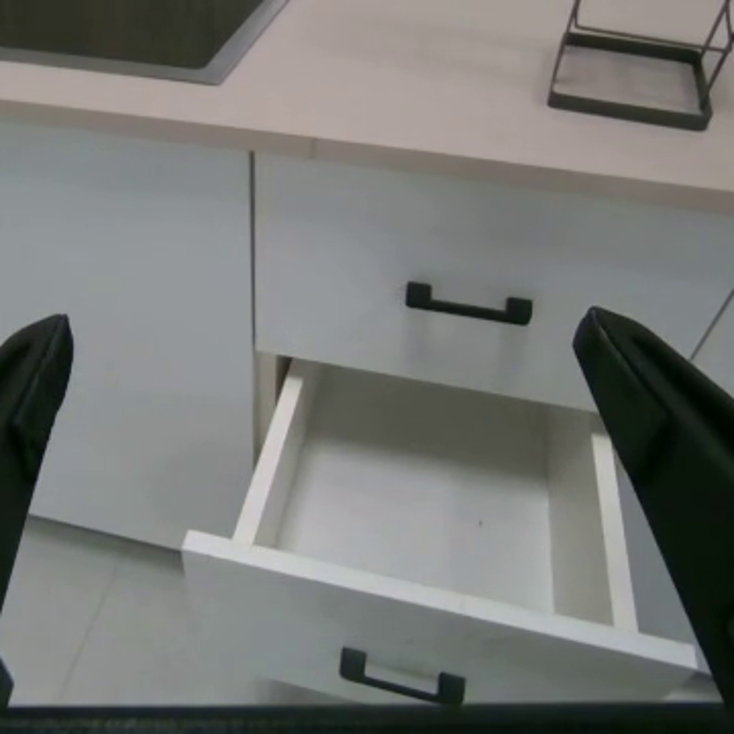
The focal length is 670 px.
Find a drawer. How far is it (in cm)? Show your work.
Location: (372, 231)
Opposite edges: (256, 257), (713, 320)
Size in the image = √((713 − 256)² + (320 − 257)²) = 461 px
Actual size ≈ 37.0 cm
Distance from the camera = focal length × actual size / size in the image = 670 × 37.0 / 461 = 53.8 cm
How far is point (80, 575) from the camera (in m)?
1.04
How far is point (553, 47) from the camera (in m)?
0.61
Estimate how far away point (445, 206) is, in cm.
50.3
